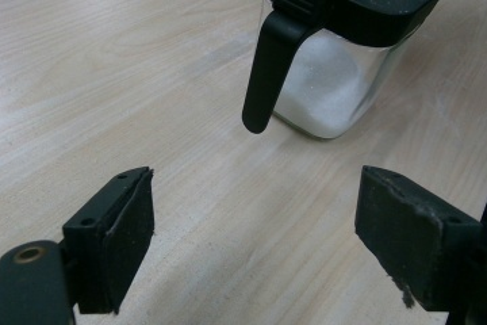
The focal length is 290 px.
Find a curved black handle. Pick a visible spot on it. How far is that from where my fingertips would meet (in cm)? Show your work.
Where the fingertips would meet: pixel (257, 182), depth ≈ 11.4 cm
Curved black handle: pixel (286, 31), depth ≈ 12.0 cm
Ahead = object depth - fingertip depth = 12.0 - 11.4 = 0.6 cm
Right of the fingertips ≈ 1.2 cm
Down from the fingertips ≈ -6.1 cm
Distance = √(ahead² + right² + down²) = √(0.6² + 1.2² + (-6.1)²) = 6.2 cm
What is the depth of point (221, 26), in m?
0.25
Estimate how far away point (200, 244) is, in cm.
13.7
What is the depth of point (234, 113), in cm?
19.1
